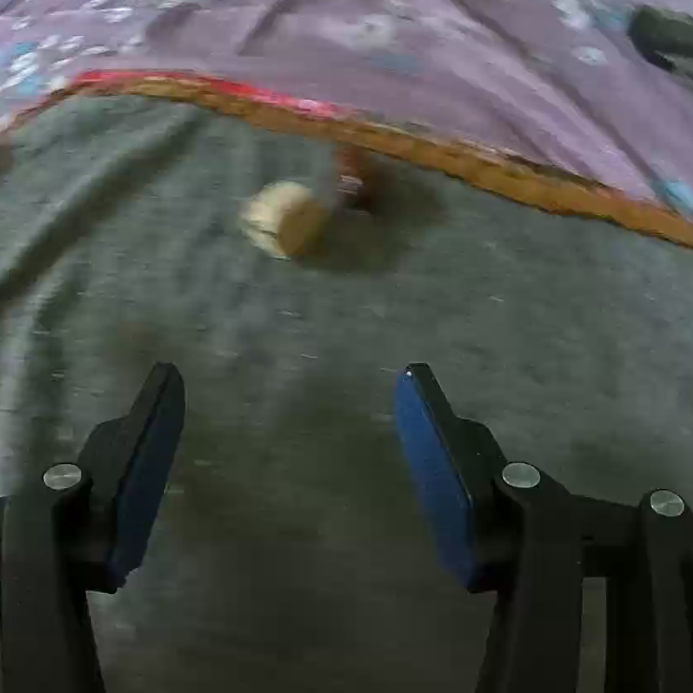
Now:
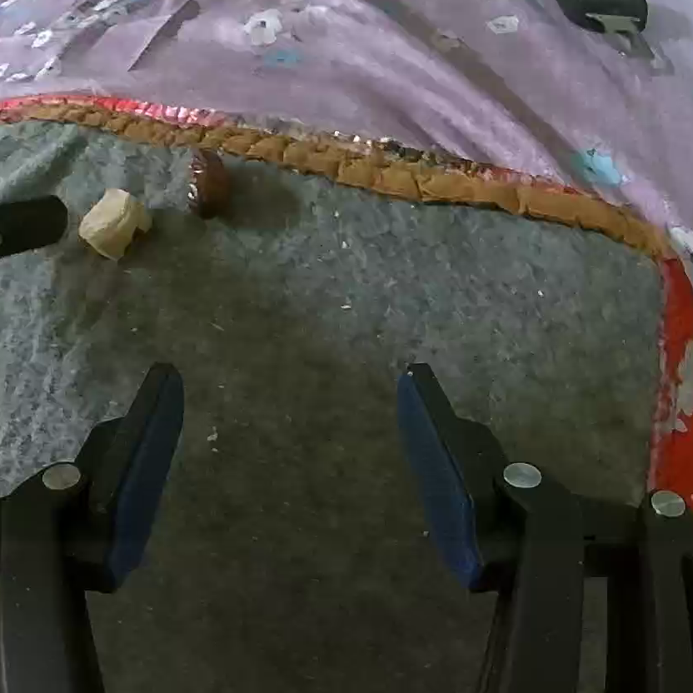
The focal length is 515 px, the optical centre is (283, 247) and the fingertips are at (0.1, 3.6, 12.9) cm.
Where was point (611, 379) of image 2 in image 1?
out of view
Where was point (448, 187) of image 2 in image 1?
[572, 200]
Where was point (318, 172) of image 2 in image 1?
[457, 175]
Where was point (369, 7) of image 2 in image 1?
[474, 23]
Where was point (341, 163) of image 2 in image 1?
[477, 169]
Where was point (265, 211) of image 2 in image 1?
[413, 208]
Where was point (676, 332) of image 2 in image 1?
out of view
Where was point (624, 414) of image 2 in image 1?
out of view
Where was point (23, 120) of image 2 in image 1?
[122, 93]
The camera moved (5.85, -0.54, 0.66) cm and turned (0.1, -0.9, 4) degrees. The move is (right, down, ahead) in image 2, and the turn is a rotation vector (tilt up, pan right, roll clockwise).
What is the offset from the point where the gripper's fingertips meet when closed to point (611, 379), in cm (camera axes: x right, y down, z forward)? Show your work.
Same point in image 1: out of view, so can't triangulate
Estimated depth ≈ 12.2 cm
Right of the camera ≈ 9.4 cm
Down from the camera ≈ 3.8 cm
Offset = (right, down, depth) - fingertips = (9.4, 3.8, 12.2) - (0.1, 3.6, 12.9) = (9.3, 0.2, -0.7) cm
Would the fingertips close on that exact spot? no
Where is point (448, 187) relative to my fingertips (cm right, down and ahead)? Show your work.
Same point in image 1: (572, 200)
Lens distortion: too large to triangulate
Estimated depth ≈ 17.2 cm
Right of the camera ≈ 5.8 cm
Down from the camera ≈ -2.1 cm
Offset = (right, down, depth) - fingertips = (5.8, -2.1, 17.2) - (0.1, 3.6, 12.9) = (5.7, -5.7, 4.3) cm
Would the fingertips close on that exact spot? no
